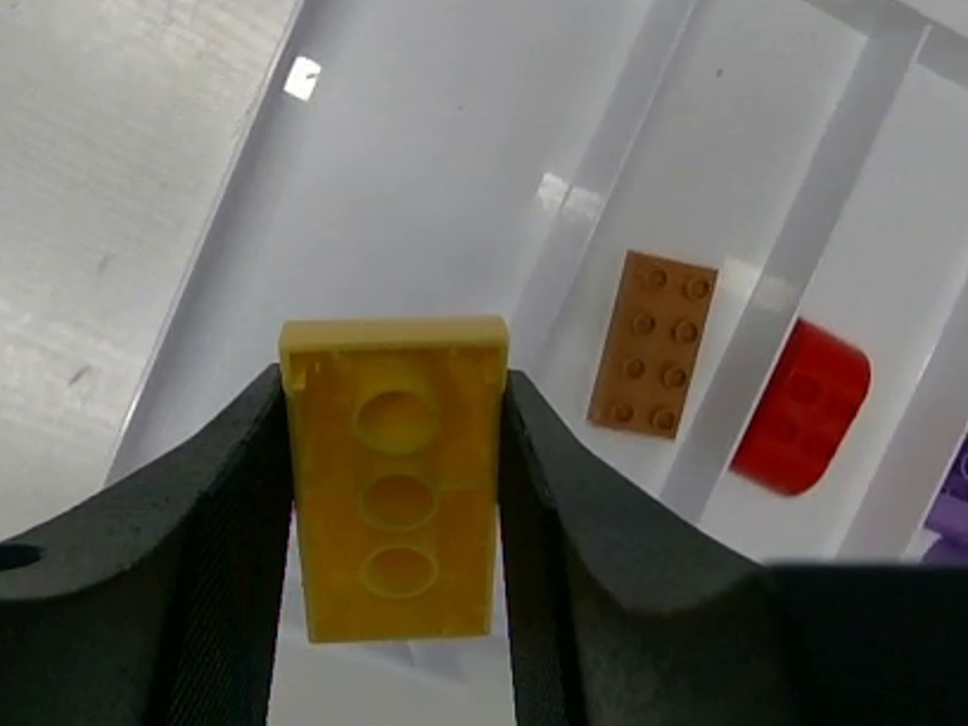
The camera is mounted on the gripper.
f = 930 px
What's the distance to the yellow brick from the camera position?
1: 13.5 cm 2: 9.3 cm
=> 1
How long does the red lego measure from end to end?
1: 12.5 cm 2: 5.8 cm
=> 2
Looking at this photo, what's the depth of the white tray?
1: 54.6 cm 2: 31.6 cm 3: 94.4 cm
=> 2
Tell me the distance from the viewpoint to the red lego.
1: 32.6 cm 2: 18.8 cm
=> 1
